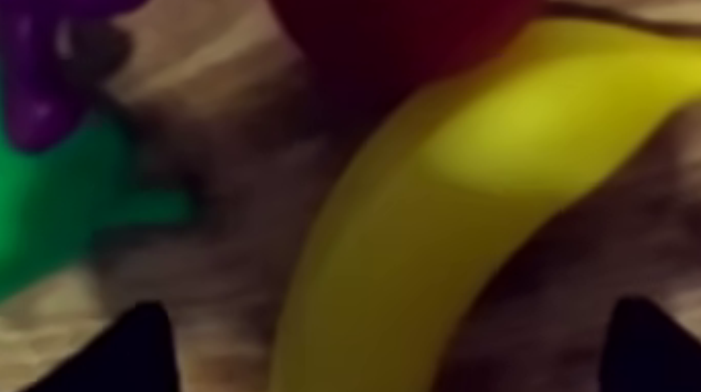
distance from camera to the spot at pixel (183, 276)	17cm.
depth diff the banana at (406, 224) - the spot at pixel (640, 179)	-2cm.
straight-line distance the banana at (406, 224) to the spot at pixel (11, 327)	11cm.
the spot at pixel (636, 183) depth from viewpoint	15cm.
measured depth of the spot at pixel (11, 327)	18cm.
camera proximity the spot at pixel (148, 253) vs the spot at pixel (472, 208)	The spot at pixel (472, 208).
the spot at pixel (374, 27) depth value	11cm.
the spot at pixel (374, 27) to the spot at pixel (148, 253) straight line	8cm.
